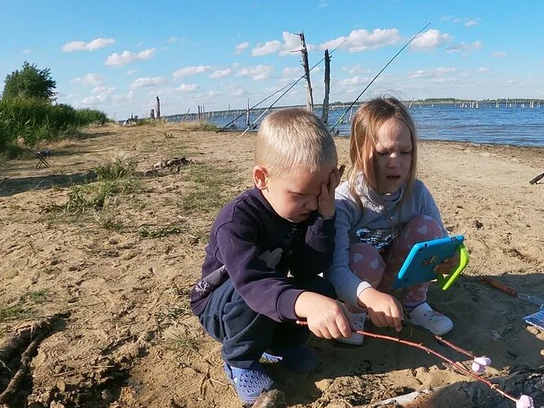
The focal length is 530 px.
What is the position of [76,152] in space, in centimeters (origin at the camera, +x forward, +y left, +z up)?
(1471, 482, 127)

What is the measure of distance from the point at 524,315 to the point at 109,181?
21.0 ft

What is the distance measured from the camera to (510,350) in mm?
2943

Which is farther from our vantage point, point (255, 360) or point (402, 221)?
point (402, 221)

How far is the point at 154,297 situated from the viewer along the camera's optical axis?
3.87 metres

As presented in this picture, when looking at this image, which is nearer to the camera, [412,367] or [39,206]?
[412,367]

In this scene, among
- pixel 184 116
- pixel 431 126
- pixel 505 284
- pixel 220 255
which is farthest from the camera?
pixel 184 116

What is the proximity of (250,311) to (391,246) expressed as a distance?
1.21 metres

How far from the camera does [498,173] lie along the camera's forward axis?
995cm

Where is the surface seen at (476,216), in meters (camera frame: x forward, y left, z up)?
(6.07, -2.44, -0.14)

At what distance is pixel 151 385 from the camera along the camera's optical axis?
283cm

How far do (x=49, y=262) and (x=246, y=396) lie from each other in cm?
272

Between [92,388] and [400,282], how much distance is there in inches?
65.8

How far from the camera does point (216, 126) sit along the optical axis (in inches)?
1026

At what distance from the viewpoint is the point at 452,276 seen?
2589 mm

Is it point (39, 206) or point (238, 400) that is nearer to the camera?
point (238, 400)

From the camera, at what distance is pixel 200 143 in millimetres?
16556

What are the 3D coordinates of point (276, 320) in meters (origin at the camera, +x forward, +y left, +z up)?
(2.30, -0.02, -0.50)

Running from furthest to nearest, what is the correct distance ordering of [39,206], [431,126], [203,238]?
[431,126]
[39,206]
[203,238]

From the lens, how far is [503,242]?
5.02 metres

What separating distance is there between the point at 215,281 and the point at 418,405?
111 centimetres

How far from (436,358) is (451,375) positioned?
0.58ft

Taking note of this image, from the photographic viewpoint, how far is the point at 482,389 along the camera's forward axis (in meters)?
2.20
